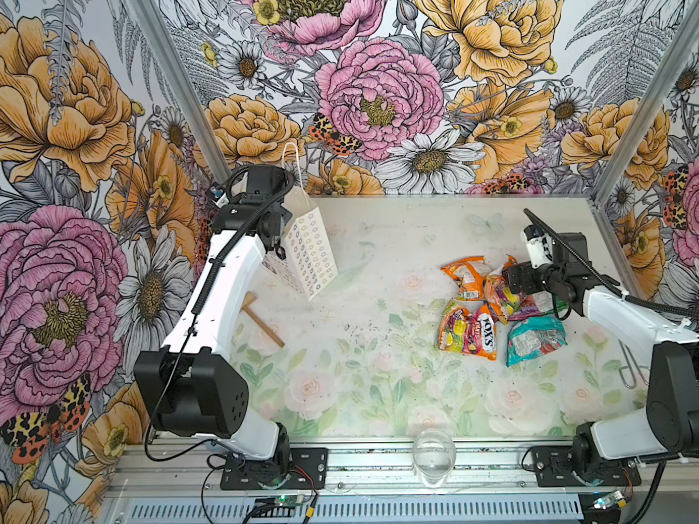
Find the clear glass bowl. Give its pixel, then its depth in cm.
(434, 453), 78.3 cm
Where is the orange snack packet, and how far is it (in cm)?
(470, 273), 98.0 cm
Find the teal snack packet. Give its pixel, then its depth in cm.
(530, 338), 86.5 cm
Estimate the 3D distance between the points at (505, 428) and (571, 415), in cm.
14.8
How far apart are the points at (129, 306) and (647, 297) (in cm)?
126.6
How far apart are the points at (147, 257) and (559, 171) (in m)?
1.15
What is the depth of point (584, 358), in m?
0.90
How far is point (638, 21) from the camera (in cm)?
87.5
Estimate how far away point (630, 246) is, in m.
1.13
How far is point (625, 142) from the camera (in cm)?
109.5
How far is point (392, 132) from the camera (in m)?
1.09
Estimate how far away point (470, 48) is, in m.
0.92
